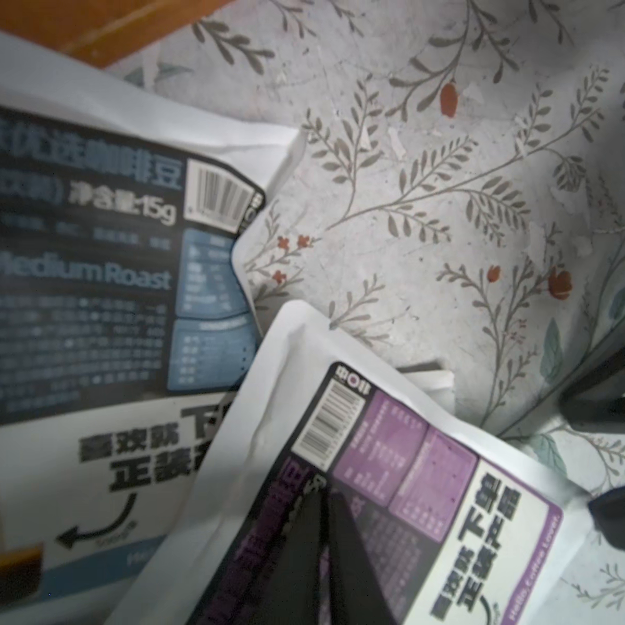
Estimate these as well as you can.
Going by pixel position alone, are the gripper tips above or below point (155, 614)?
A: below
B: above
B: above
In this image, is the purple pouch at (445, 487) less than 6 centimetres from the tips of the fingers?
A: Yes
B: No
A: Yes
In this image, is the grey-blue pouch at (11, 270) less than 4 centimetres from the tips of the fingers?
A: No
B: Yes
A: No
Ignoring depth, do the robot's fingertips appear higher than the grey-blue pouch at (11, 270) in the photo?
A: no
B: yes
A: no
